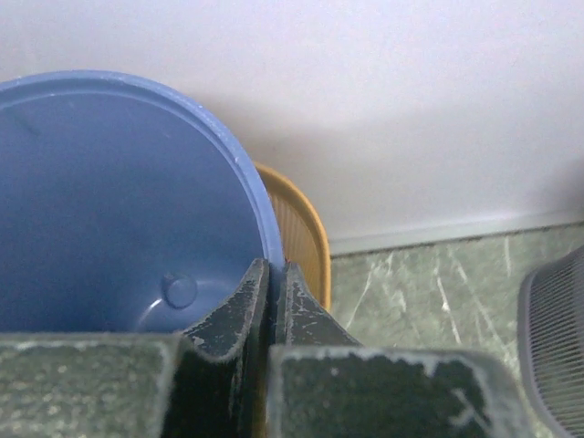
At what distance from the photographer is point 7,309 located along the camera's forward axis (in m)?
0.209

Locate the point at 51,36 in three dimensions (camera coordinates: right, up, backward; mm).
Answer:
(-161, 123, -264)

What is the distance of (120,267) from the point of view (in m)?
0.242

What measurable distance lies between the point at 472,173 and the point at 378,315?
0.218 m

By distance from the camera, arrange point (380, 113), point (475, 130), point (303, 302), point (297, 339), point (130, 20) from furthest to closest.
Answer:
point (475, 130) > point (380, 113) > point (130, 20) > point (303, 302) > point (297, 339)

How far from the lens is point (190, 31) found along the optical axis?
27.5cm

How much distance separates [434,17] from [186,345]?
0.319 metres

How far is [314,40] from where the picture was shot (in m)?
0.293

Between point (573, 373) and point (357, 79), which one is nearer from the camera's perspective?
point (357, 79)

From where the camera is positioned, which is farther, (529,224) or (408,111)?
(529,224)

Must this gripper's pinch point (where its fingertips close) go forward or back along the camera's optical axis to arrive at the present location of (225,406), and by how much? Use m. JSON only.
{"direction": "back", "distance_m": 0.096}

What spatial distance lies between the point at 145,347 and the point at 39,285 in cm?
22.6

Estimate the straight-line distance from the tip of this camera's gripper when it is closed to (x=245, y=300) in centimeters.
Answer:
5.0

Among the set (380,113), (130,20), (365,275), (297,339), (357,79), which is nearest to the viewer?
(297,339)

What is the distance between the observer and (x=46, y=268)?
220 mm

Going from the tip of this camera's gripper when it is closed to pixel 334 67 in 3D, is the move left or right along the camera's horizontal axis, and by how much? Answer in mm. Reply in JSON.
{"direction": "right", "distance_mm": 39}

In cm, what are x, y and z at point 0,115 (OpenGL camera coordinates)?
(-13.6, 4.8, -18.3)

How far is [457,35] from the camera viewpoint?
0.303 meters

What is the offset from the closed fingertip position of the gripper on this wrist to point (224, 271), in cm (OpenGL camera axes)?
(-3.7, -1.4, -9.6)

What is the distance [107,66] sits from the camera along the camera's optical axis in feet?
0.953

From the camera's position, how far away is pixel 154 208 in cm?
22.5

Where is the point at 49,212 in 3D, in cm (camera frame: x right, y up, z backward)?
(-13.1, 0.4, -21.3)

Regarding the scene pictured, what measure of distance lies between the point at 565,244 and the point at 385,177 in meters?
0.328

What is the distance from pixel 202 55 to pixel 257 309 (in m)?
0.251

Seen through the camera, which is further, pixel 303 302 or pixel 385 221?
pixel 385 221

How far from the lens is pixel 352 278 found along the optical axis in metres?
0.551

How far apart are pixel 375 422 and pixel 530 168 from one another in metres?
0.556
